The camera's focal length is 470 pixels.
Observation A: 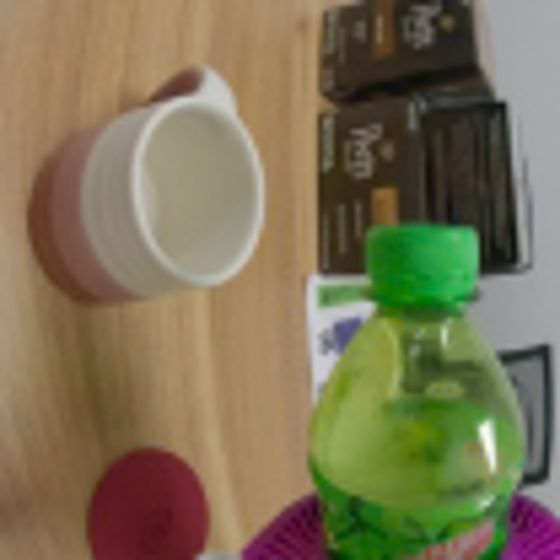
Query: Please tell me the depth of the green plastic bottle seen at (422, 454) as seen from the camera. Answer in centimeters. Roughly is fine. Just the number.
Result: 9
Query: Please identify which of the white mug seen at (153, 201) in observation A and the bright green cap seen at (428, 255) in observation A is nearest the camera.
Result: bright green cap
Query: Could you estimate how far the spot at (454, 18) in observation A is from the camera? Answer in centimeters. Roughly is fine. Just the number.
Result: 34
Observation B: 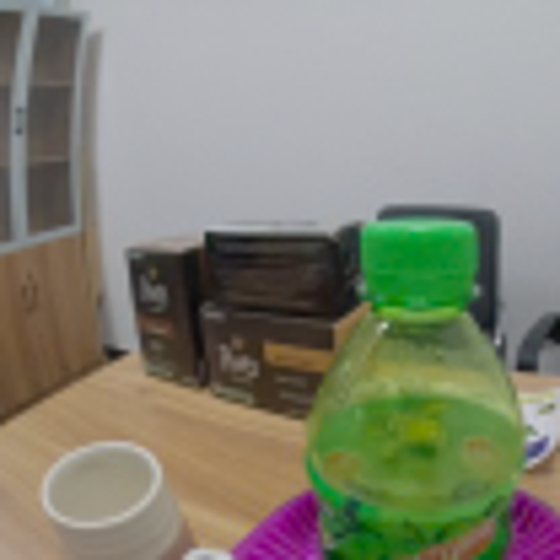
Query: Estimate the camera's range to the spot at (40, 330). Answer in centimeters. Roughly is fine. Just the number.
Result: 218
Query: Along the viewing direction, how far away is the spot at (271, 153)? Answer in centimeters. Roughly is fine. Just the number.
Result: 190
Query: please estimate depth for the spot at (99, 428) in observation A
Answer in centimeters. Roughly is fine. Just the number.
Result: 22
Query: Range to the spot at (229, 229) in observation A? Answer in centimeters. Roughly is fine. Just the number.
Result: 21
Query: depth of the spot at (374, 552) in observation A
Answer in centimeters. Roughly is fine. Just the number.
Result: 9
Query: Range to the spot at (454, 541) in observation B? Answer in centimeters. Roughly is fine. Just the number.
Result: 8
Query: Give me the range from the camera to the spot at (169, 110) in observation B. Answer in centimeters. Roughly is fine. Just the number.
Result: 212
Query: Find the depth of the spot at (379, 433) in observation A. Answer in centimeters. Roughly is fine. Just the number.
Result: 9
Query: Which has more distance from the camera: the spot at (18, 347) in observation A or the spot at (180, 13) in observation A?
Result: spot at (180, 13) in observation A
